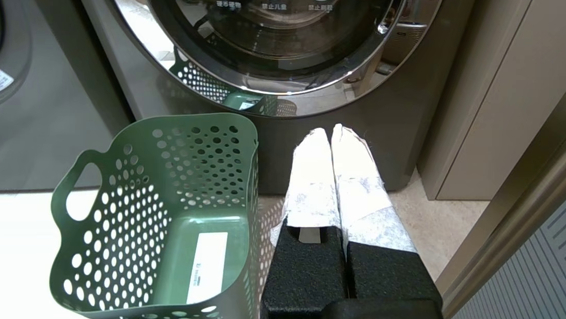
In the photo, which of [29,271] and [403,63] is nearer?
[403,63]

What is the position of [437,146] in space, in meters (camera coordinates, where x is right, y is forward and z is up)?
(0.374, 0.790, 0.033)

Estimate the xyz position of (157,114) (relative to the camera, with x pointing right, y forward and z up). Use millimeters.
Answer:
(-266, 728, 97)

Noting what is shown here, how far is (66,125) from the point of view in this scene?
0.781 meters

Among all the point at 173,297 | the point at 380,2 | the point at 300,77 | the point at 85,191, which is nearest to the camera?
the point at 380,2

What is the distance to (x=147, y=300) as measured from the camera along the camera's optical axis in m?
0.704

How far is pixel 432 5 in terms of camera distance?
1.664 feet

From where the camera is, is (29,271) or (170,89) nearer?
(170,89)

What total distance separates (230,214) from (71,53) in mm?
480

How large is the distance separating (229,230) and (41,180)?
51.6 centimetres

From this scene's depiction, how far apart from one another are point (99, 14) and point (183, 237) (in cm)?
50.7

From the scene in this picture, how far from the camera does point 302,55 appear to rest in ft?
1.947

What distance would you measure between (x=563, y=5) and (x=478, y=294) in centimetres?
46.0

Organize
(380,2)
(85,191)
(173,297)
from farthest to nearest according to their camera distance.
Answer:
(85,191), (173,297), (380,2)

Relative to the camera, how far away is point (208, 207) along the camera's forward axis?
0.858 m

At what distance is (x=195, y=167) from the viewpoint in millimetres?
772

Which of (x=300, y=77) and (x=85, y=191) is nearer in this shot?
(x=300, y=77)

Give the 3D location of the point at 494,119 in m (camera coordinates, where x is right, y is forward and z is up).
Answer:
(0.437, 0.663, 0.082)

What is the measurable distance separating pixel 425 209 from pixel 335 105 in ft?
1.378

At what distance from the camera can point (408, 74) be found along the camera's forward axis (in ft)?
2.043

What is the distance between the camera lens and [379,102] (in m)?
0.669

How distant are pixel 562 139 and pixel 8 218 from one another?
45.26 inches

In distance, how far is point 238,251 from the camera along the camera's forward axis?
2.628 feet
